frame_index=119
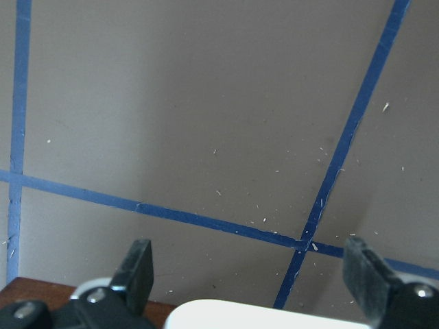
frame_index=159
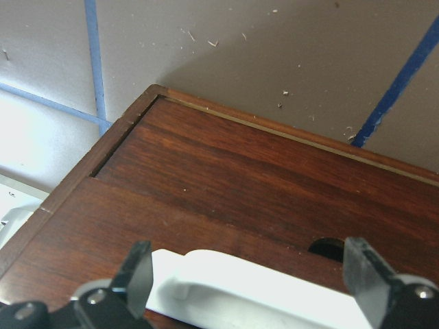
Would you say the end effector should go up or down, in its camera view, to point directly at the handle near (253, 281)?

Down

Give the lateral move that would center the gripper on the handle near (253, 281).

0.004 metres to the right

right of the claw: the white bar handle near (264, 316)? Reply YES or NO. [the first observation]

YES

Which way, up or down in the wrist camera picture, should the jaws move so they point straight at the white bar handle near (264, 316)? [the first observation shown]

Down

